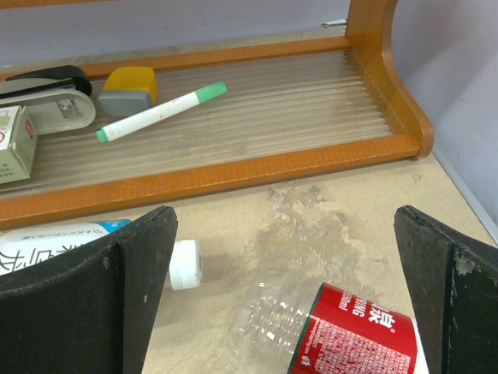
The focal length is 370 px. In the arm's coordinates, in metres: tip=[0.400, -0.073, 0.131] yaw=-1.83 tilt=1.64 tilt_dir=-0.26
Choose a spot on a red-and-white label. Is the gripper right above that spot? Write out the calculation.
Red-and-white label: at (358, 336)
Where the gripper would land: (285, 284)
Offset right in the picture ~ 0.034 m
Offset up in the picture ~ -0.028 m
Picture right, in the arm's axes = (cos(yaw), sin(yaw)) = (cos(-1.83), sin(-1.83)) = (-0.256, -0.967)
Picture up, in the arm's axes = (-sin(yaw), cos(yaw)) = (0.967, -0.256)
Move = offset right * picture right + offset up * picture up = 0.034 * (-0.256, -0.967) + (-0.028) * (0.967, -0.256) = (-0.036, -0.026) m
Target = tip + move = (0.400, -0.073) + (-0.036, -0.026) = (0.364, -0.099) m
Distance to move = sqrt((-0.036)**2 + (-0.026)**2) = 0.044 m
Lined up (within 0.02 m)? 0.044 >= 0.02, so no
